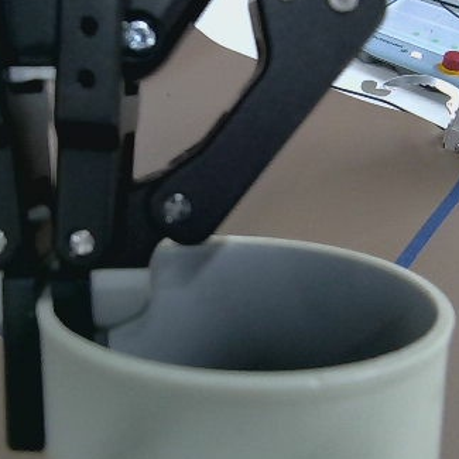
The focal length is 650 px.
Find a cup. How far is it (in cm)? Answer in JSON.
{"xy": [271, 379], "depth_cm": 11.4}
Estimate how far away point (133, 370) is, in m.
0.117
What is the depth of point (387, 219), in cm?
51.0
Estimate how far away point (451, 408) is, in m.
0.384
